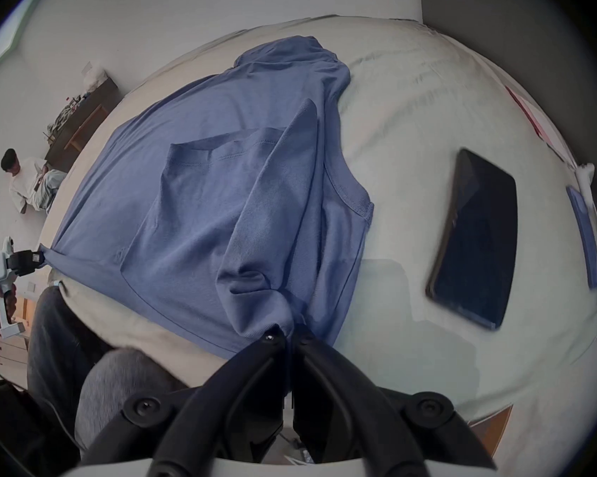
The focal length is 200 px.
Input: Which is the closer of the two, the point at (186,396) or the point at (240,293)?
Output: The point at (186,396).
Input: Let me know the depth of the point at (407,188). Answer in metres. Round it.
Output: 0.15 m.
Input: Of the two, the point at (378,180) and the point at (170,115), which is closest to the camera?
Output: The point at (378,180).
Input: please estimate depth for the point at (420,248)
Answer in metres. Round it.
Output: 0.13 m.
